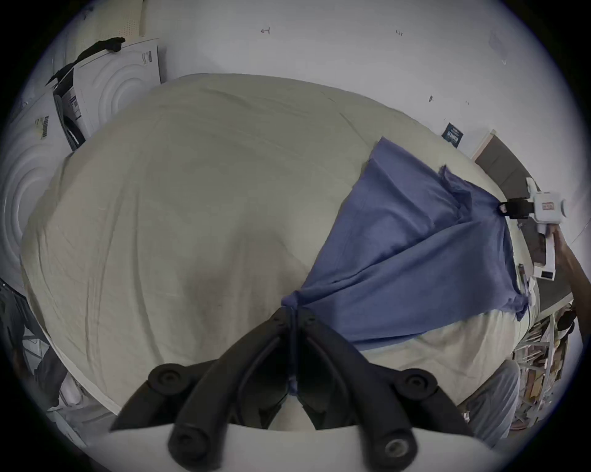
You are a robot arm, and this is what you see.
the surface at (335, 249) distance from the surface at (247, 194) = 106 mm
depth to the surface at (327, 201) = 190 mm
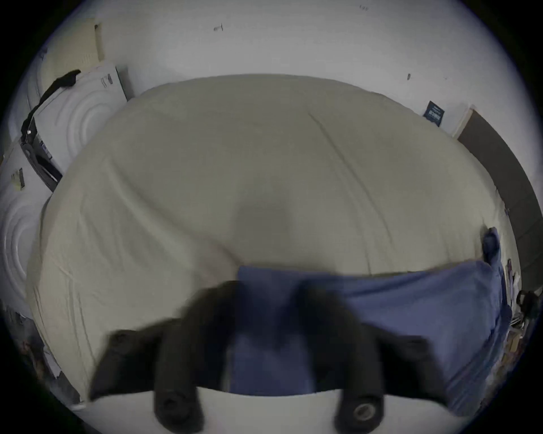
the surface at (248, 242) distance from the surface at (186, 160) = 137 mm
depth to the surface at (275, 105) = 264 mm
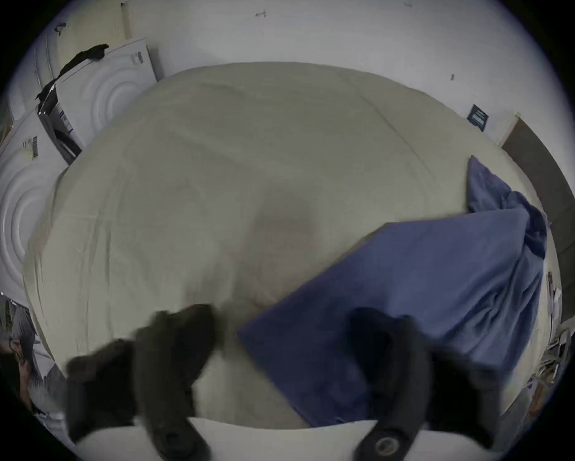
the surface at (132, 188) distance from the surface at (297, 93) = 287 mm
depth to the surface at (431, 289) = 98 mm
